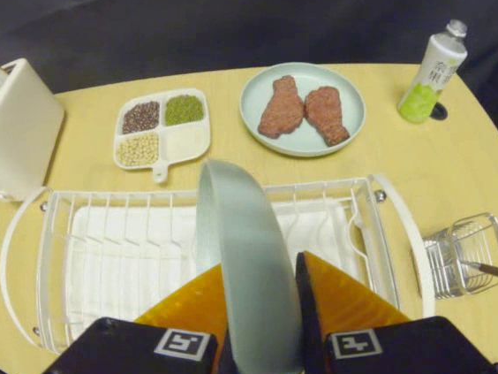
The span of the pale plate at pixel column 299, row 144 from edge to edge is 21 centimeters.
